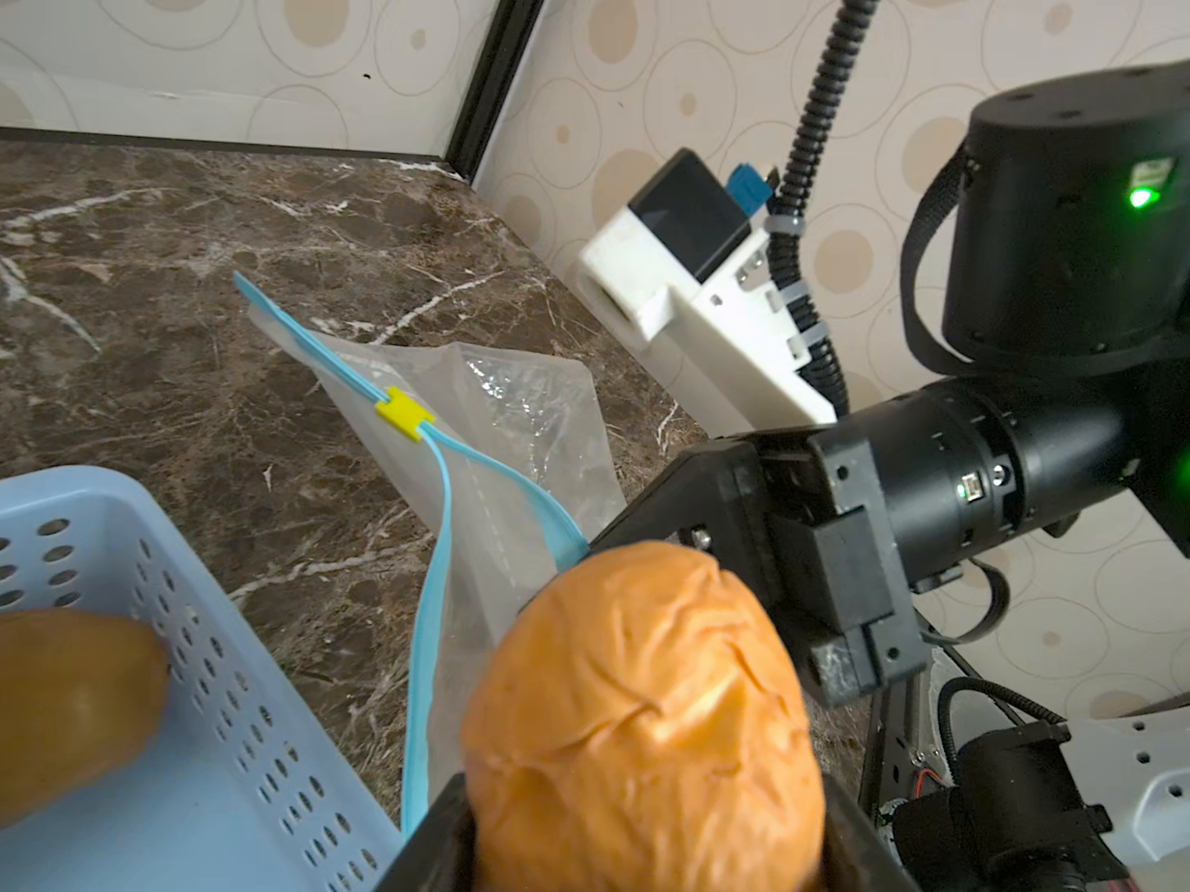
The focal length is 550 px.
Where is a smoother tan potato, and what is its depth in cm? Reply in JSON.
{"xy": [646, 786], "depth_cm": 6.7}
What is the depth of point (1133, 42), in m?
0.425
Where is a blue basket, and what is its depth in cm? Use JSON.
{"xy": [203, 868], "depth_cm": 21.0}
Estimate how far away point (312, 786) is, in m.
0.192
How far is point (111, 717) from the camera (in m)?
0.188
